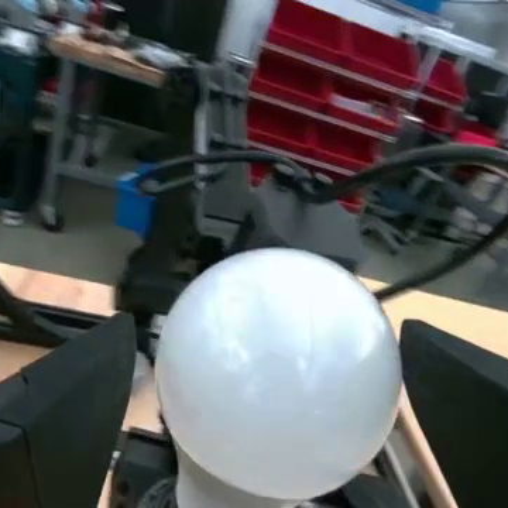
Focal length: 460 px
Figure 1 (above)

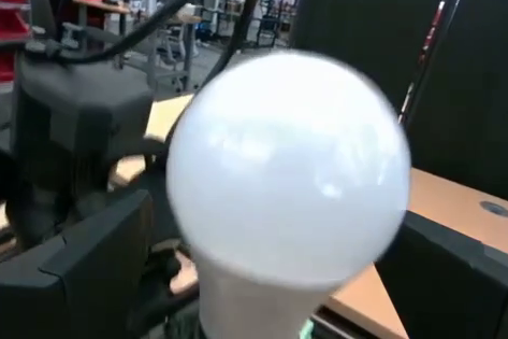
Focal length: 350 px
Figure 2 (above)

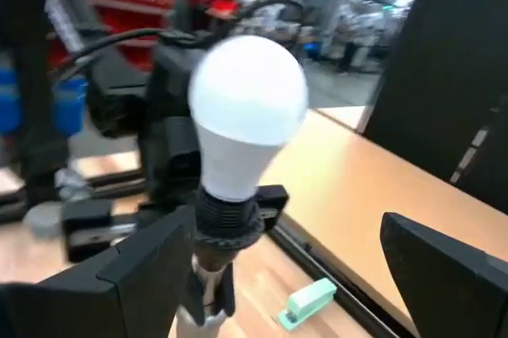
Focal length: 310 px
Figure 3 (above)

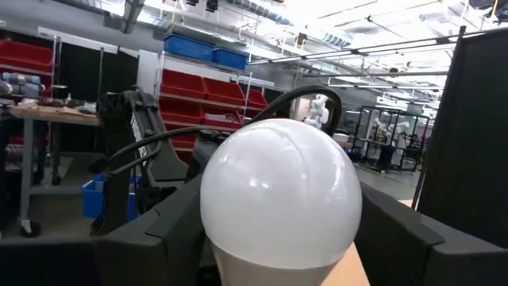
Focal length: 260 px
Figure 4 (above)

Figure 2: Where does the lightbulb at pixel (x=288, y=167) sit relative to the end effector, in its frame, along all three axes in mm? 1 mm to the right, 28 mm up and 34 mm back
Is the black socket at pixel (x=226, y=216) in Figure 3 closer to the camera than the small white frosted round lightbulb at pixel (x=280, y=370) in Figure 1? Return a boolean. false
